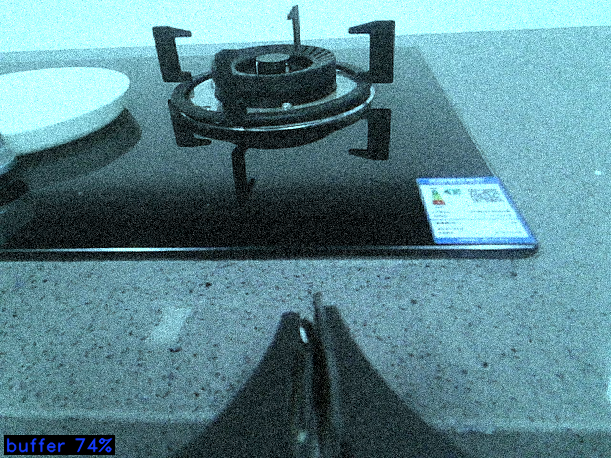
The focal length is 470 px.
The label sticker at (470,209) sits 0.25 meters from the camera.
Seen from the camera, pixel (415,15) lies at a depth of 0.65 meters.
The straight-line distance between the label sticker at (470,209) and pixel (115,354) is 0.18 meters.
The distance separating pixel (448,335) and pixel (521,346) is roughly 0.03 meters.
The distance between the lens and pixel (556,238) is 0.24 meters.
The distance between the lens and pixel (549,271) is 0.21 meters.
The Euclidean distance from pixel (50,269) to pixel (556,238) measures 0.25 meters.
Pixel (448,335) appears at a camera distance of 0.18 meters.
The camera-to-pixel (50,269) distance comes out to 0.23 meters.
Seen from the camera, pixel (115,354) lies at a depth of 0.18 meters.
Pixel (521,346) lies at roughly 0.18 meters from the camera.
